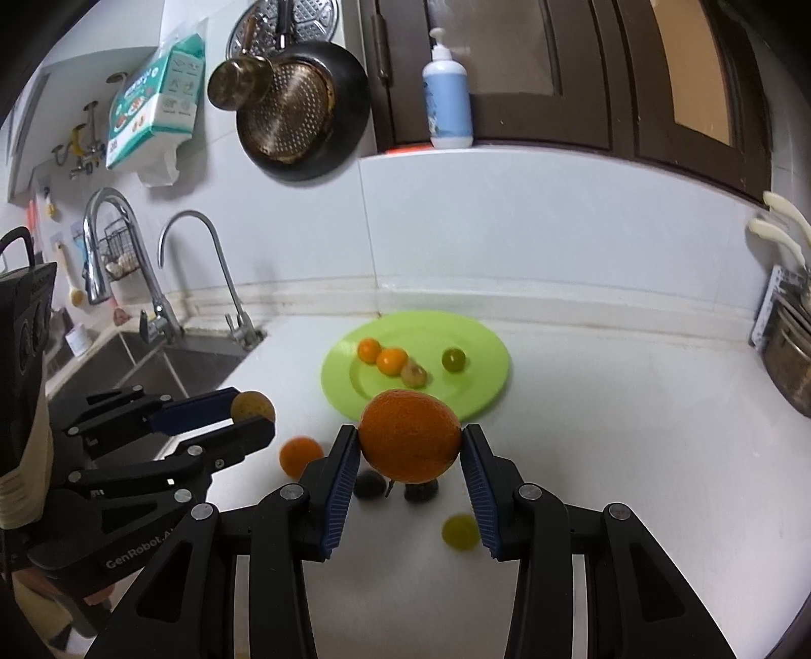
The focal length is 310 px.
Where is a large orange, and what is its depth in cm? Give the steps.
Location: (409, 435)
Endpoints: (362, 413), (454, 459)
Span in pixels = √((454 - 362)² + (459 - 413)²) = 103 px
Physical span ≈ 3.7 cm
Distance = focal length · physical span / span in pixels = 310 · 3.7 / 103 = 11.1 cm
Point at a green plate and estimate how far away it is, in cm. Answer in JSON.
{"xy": [350, 383], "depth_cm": 34.8}
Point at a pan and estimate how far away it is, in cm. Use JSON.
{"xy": [308, 122], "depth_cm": 31.0}
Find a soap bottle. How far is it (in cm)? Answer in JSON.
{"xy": [440, 90], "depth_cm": 29.3}
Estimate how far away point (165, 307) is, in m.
0.522
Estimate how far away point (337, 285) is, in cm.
49.7
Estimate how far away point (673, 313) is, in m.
0.354
